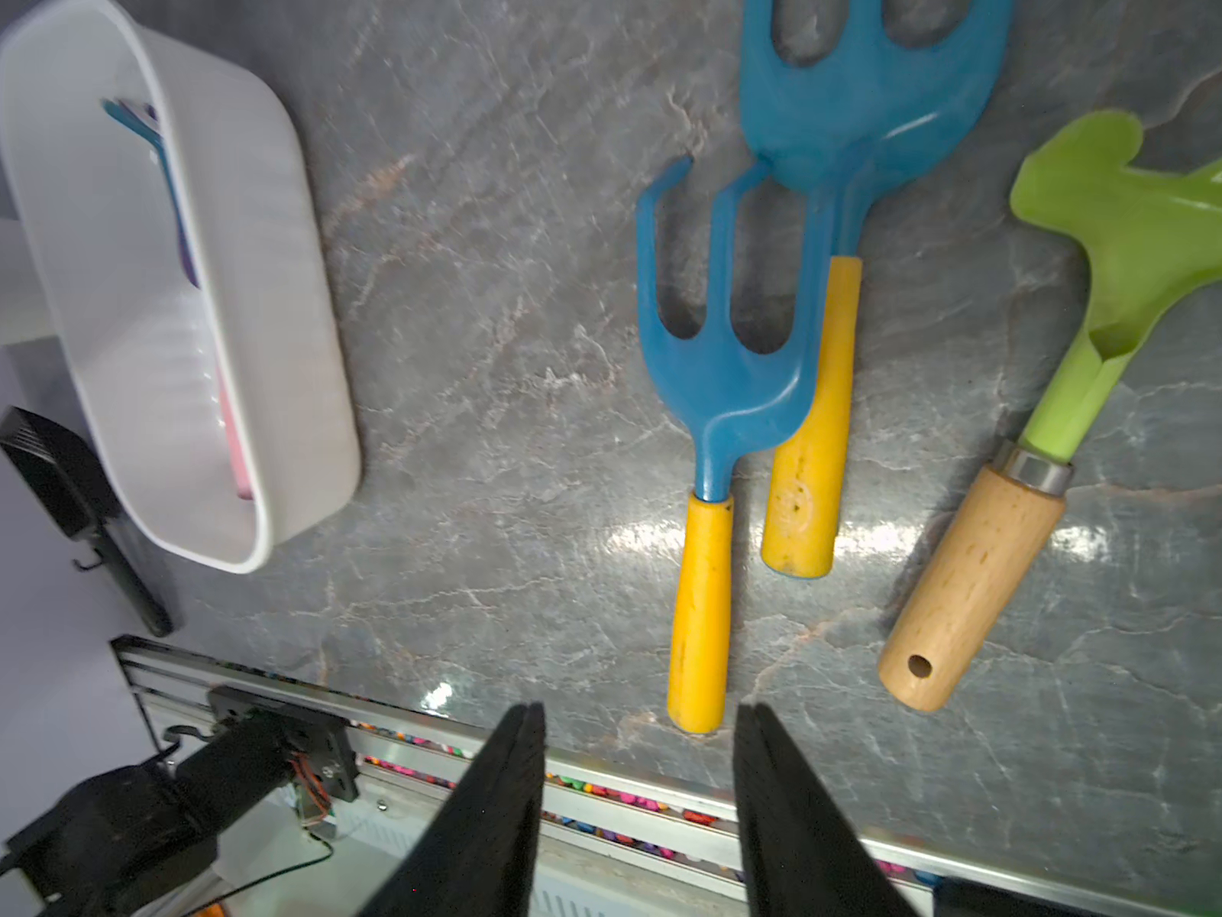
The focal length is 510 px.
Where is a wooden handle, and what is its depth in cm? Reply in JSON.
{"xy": [1004, 523], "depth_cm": 15.2}
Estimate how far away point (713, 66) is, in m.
0.174
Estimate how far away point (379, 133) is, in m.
0.237
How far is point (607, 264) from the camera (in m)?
0.207
